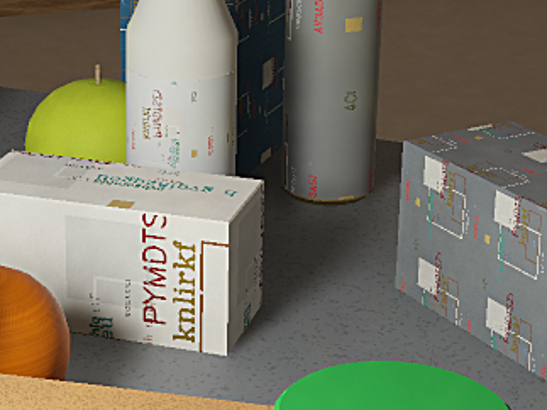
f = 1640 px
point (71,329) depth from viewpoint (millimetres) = 761
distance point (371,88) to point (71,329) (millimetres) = 240
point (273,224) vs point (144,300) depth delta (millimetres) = 149
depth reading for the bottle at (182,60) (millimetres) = 787
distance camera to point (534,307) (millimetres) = 728
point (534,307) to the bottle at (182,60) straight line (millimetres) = 204
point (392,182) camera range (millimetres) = 960
